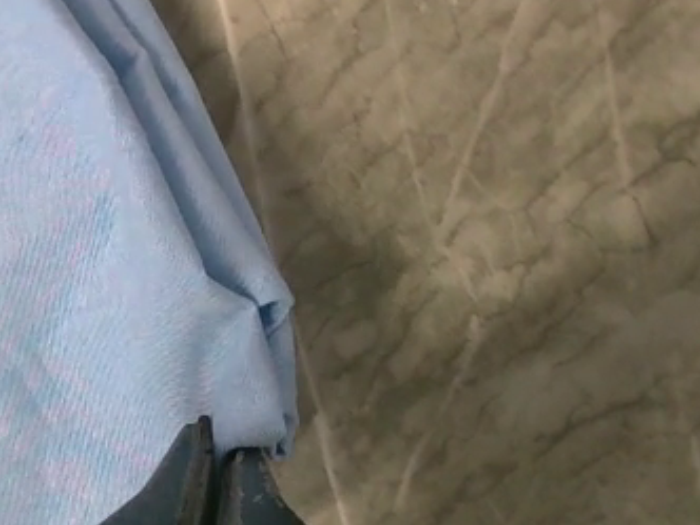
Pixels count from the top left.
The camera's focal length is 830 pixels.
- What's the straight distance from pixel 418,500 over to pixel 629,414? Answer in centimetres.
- My estimate is 4.8 centimetres.
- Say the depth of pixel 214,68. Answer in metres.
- Its depth is about 0.187 metres.
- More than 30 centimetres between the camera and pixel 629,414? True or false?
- False.
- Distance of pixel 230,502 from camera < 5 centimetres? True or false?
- False.
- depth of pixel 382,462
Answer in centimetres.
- About 18.4 centimetres.
